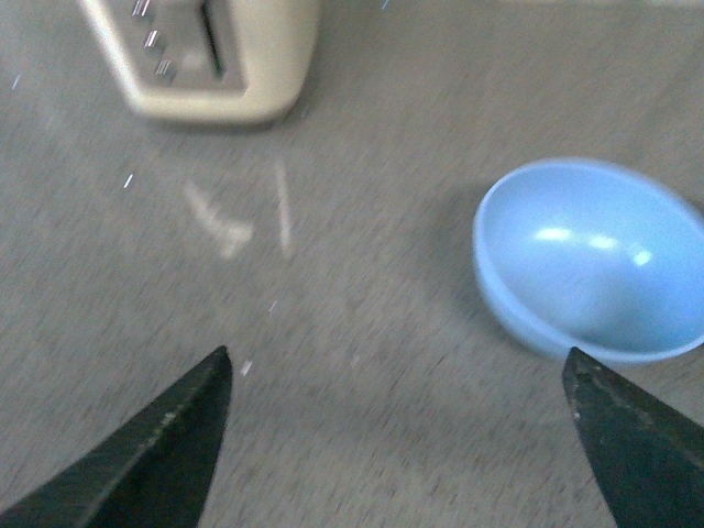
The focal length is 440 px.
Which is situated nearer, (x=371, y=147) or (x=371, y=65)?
(x=371, y=147)

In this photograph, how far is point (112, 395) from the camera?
0.249m

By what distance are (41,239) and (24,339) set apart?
7.7cm

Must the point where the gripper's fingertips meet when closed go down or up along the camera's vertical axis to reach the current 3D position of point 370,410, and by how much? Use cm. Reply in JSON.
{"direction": "down", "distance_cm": 5.6}

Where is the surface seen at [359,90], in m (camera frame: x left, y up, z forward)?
(-0.007, 0.159, 0.387)

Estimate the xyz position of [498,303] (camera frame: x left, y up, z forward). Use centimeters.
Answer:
(-7.5, -1.7, 22.5)

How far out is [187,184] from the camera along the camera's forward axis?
13.08 inches

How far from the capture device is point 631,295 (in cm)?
25.9

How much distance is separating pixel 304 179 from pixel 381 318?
0.419 ft

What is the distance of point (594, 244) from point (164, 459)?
0.942 feet

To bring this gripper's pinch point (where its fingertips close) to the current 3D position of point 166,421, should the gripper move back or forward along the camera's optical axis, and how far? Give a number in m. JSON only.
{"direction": "back", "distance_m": 0.028}

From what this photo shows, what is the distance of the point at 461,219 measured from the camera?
0.310m

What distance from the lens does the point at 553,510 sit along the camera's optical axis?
217 mm

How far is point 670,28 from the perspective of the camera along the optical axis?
1.432ft

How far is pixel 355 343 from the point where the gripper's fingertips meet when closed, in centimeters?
16.4

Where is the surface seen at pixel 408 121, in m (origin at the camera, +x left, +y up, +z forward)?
(-0.047, 0.124, 0.365)

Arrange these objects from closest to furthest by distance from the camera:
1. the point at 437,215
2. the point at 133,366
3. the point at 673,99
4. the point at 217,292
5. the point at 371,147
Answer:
the point at 133,366 < the point at 217,292 < the point at 437,215 < the point at 371,147 < the point at 673,99

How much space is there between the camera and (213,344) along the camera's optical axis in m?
0.264

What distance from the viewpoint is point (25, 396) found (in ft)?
0.817

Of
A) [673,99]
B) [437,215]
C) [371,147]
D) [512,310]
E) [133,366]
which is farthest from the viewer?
[673,99]

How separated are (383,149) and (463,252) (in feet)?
0.365

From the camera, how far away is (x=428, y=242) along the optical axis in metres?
0.300

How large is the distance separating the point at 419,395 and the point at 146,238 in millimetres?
212

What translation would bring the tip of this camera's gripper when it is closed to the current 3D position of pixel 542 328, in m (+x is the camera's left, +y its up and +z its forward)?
(-0.081, -0.006, 0.104)

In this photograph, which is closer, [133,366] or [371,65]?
[133,366]

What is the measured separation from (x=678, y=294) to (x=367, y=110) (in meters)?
0.260

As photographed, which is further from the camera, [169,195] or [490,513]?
[169,195]
